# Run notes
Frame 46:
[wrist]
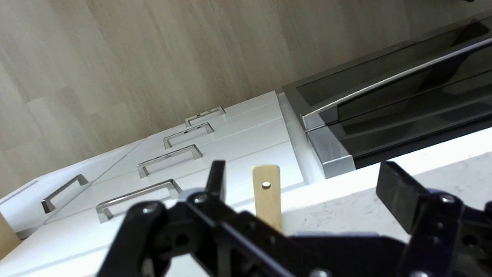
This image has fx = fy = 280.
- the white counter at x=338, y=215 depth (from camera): 0.28 m
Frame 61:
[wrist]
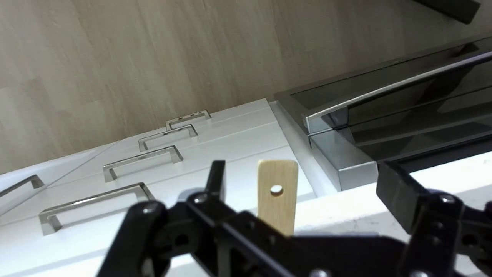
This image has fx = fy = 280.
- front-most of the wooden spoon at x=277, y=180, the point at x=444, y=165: the wooden spoon at x=277, y=180
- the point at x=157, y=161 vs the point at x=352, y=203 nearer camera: the point at x=352, y=203
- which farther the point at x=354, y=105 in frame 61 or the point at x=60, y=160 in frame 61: the point at x=60, y=160 in frame 61
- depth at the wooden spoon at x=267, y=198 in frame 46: 0.26 m
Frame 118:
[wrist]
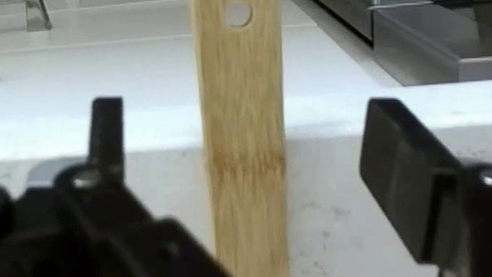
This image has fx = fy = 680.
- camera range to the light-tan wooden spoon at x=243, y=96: 0.20 m
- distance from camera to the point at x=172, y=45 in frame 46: 1.16 m
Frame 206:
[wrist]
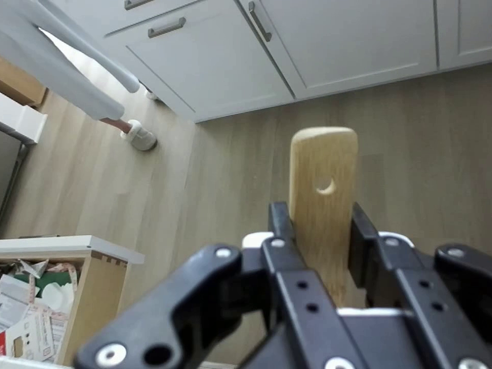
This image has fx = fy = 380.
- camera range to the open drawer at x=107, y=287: 0.73 m
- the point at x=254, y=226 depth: 1.55 m
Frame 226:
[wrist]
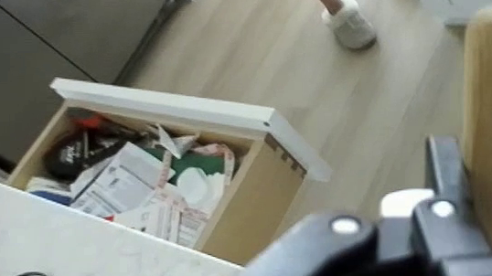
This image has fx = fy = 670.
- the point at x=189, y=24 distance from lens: 2.78 m
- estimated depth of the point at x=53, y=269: 0.77 m
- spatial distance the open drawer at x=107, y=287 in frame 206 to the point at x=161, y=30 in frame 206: 0.84 m
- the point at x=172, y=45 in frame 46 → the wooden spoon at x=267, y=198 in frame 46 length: 1.05 m
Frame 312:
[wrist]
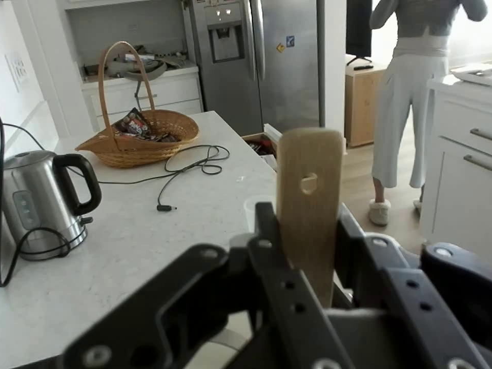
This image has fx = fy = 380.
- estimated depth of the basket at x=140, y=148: 1.05 m
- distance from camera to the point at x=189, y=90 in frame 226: 2.52 m
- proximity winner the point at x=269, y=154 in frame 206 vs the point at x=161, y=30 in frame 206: the point at x=161, y=30 in frame 206
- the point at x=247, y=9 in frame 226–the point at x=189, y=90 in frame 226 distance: 0.39 m
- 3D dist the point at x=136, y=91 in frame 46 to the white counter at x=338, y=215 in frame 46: 1.14 m
